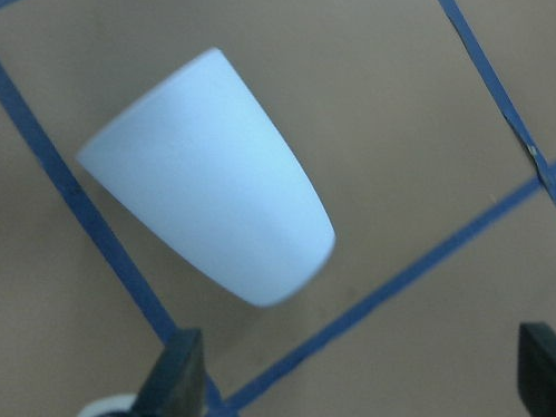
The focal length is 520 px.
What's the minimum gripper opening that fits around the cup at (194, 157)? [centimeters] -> Around 6.9 centimeters, I'd say.
